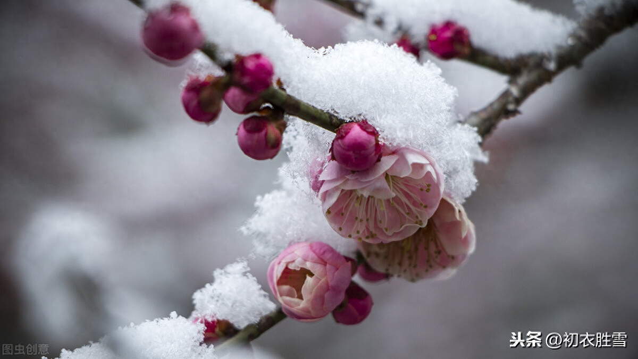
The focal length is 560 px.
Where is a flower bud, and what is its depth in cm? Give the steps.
Location: (309, 280)
Edge pixels: (274, 295), (349, 263)
Span in pixels = √((349 - 274)² + (295 - 263)²) = 82 px
Physical span ≈ 1.6 cm
Distance = focal length × physical span / span in pixels = 560 × 1.6 / 82 = 10.9 cm
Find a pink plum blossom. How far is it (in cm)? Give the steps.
Location: (382, 196)
Edge pixels: (324, 210), (443, 182)
Span in pixels = √((443 - 324)² + (210 - 182)²) = 122 px
Physical span ≈ 2.2 cm
Distance = focal length × physical span / span in pixels = 560 × 2.2 / 122 = 10.1 cm
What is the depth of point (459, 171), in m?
0.111
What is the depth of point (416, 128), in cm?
9.6
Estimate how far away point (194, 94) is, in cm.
8.5
